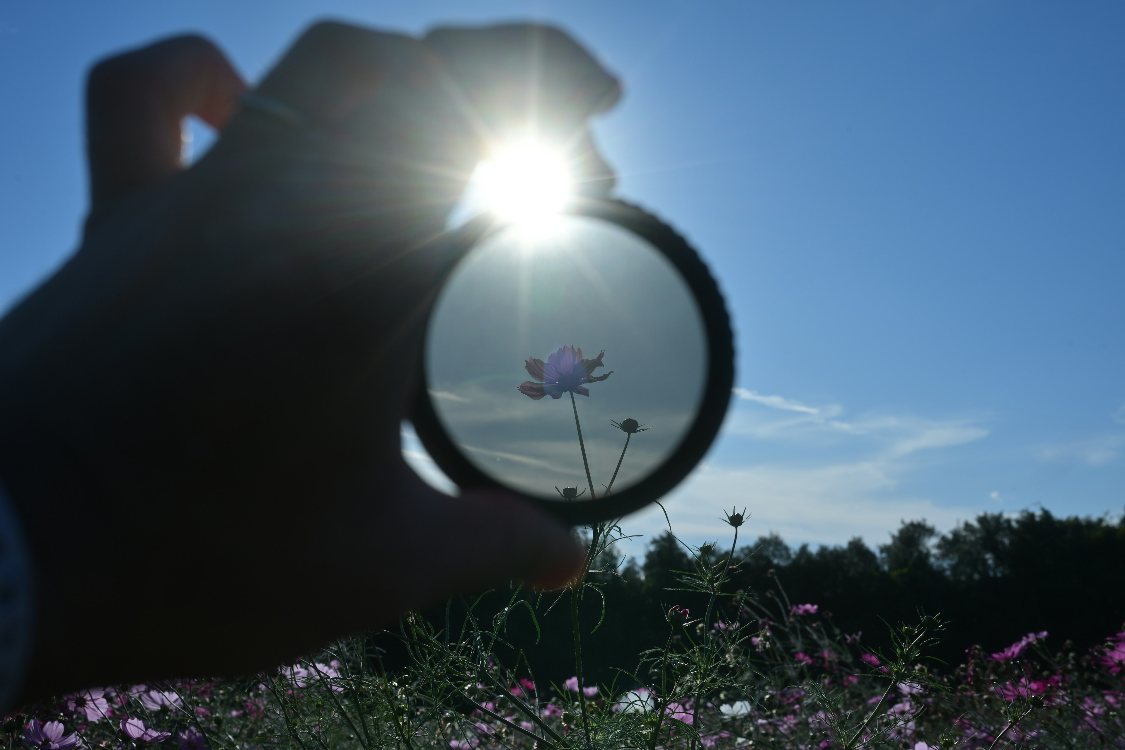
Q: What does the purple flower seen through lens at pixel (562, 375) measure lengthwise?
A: About 2.7 inches
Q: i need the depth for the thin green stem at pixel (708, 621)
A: About 23.1 inches
